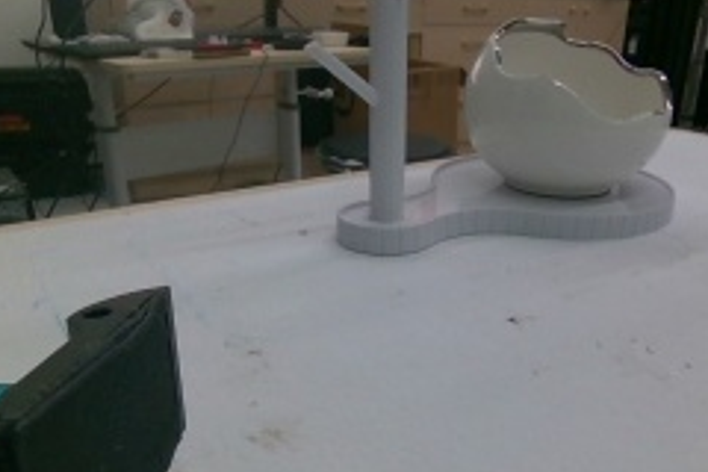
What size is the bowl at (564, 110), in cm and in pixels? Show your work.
True span ≈ 12.3 cm
Edges: (473, 71), (647, 160)
Span in pixels = √((647 − 473)² + (160 − 71)²) = 195 px
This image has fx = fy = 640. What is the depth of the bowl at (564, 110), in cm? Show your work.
Depth = focal length × true span / span in pixels = 640 × 12.3 / 195 = 40.4 cm
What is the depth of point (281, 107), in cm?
206.1
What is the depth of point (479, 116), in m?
0.412
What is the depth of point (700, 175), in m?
0.537
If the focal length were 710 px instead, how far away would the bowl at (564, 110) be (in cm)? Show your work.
Depth = focal length × true span / span in pixels = 710 × 12.3 / 195 = 44.8 cm
